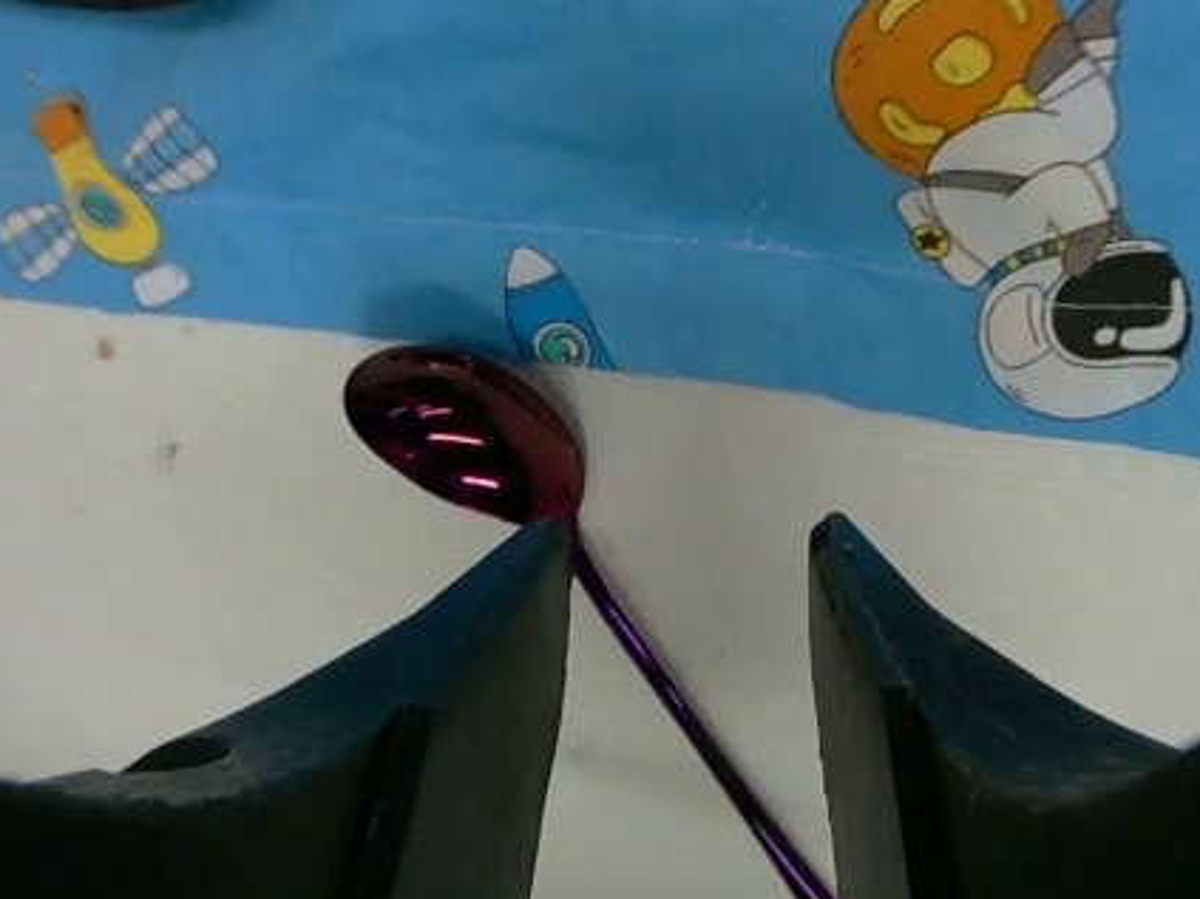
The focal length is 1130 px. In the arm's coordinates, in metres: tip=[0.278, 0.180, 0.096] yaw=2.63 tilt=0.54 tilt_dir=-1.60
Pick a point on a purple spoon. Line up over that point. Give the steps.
Purple spoon: at (446, 415)
Spot straight below the gripper: (794, 360)
Gap right in the picture ≈ -0.062 m
Gap up in the picture ≈ -0.010 m
Picture right, in the arm's axes = (cos(yaw), sin(yaw)) = (cos(2.63), sin(2.63)) = (-0.872, 0.490)
Picture up, in the arm's axes = (-sin(yaw), cos(yaw)) = (-0.490, -0.872)
Move = gap right × picture right + gap up × picture up = -0.062 × (-0.872, 0.490) + (-0.010) × (-0.490, -0.872) = (0.059, -0.022) m
Goal = tip + move = (0.278, 0.180) + (0.059, -0.022) = (0.337, 0.158) m
Distance to move = √(0.059² + (-0.022)²) = 0.063 m
Lined up before the move (within 0.02 m)? 0.063 ≥ 0.02, so no
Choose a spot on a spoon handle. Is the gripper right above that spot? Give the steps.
Spoon handle: at (807, 883)
Spot straight below the gripper: (794, 360)
Gap right in the picture ≈ 0.003 m
Gap up in the picture ≈ -0.137 m
Picture right, in the arm's axes = (cos(yaw), sin(yaw)) = (cos(2.63), sin(2.63)) = (-0.872, 0.490)
Picture up, in the arm's axes = (-sin(yaw), cos(yaw)) = (-0.490, -0.872)
Move = gap right × picture right + gap up × picture up = 0.003 × (-0.872, 0.490) + (-0.137) × (-0.490, -0.872) = (0.065, 0.121) m
Goal = tip + move = (0.278, 0.180) + (0.065, 0.121) = (0.343, 0.301) m
Distance to move = √(0.065² + 0.121²) = 0.137 m
Lined up (within 0.02 m)? 0.137 ≥ 0.02, so no
